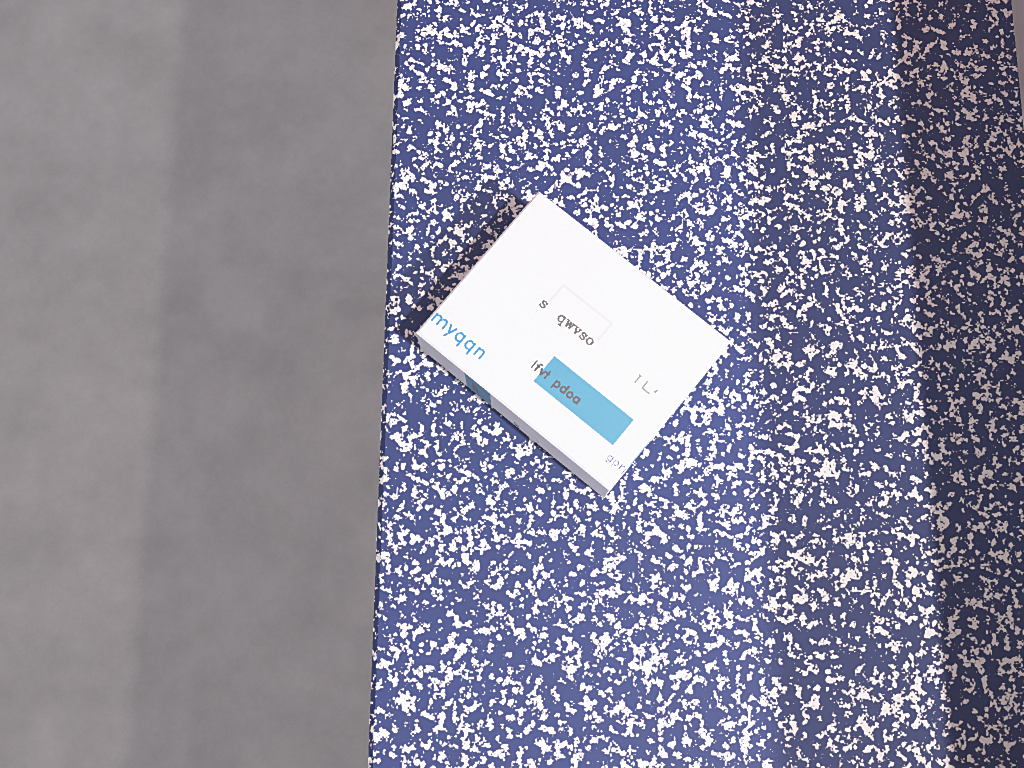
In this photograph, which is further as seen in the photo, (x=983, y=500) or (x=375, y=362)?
(x=375, y=362)

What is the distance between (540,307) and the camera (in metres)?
0.45

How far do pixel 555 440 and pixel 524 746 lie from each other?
0.11m

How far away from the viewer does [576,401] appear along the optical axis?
1.447 ft

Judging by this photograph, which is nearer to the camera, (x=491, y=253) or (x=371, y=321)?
(x=491, y=253)

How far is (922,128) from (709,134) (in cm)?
8.3

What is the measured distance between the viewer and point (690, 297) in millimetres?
476

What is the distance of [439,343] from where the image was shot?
44.5 centimetres

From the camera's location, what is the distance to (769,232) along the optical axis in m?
0.48

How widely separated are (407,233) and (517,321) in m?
0.07

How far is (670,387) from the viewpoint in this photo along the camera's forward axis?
44.2 centimetres

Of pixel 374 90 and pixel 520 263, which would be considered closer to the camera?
pixel 520 263

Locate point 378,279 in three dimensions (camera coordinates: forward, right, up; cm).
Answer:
(118.1, -12.5, 9.8)

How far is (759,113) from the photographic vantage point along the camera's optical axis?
0.49m

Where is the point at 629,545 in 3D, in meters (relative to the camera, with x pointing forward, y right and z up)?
(0.457, 0.043, -0.059)

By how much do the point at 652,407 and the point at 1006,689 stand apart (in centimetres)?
16.1

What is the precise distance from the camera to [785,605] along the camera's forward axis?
0.45 metres
